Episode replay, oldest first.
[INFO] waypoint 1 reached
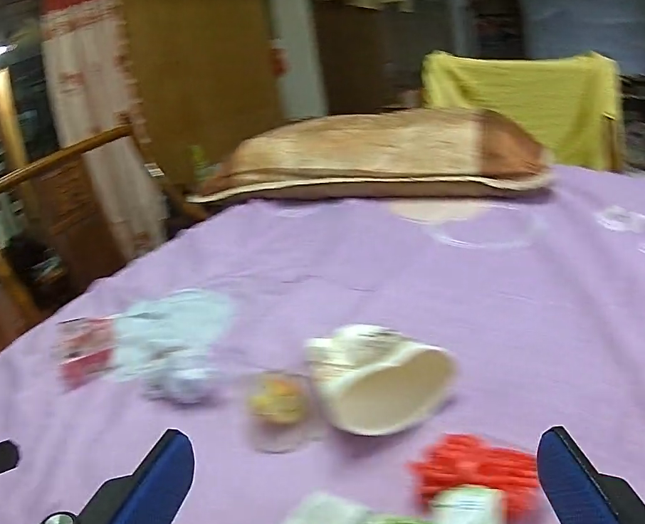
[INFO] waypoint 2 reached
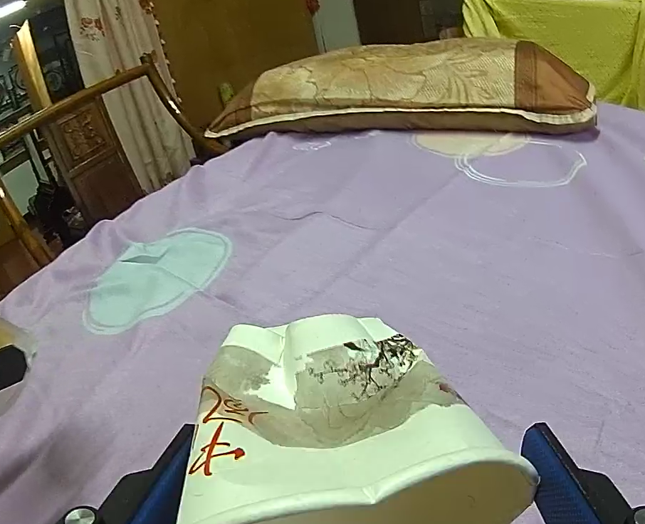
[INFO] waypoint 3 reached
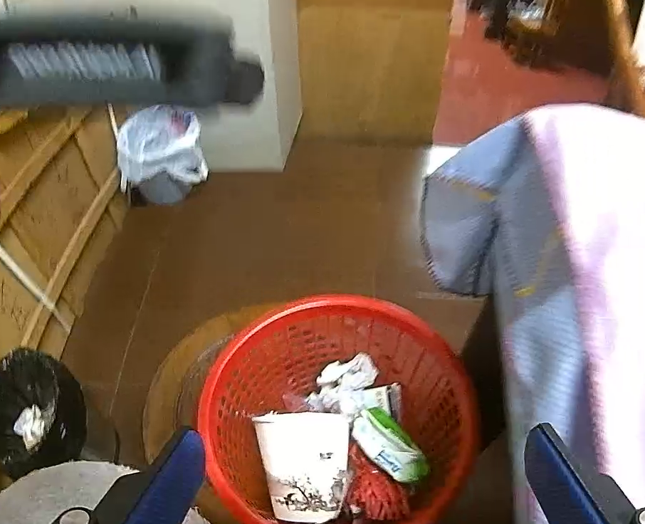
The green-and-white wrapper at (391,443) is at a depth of 0.3 m.
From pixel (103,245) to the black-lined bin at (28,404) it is 0.5 m.
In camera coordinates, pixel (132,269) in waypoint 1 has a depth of 0.6 m.
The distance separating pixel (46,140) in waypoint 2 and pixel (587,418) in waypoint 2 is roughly 1.2 m.
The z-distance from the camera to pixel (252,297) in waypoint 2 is 0.3 m.
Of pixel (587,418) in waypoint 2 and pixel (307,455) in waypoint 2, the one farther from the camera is pixel (587,418) in waypoint 2.
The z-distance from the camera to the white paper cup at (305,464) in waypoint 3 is 0.3 m.
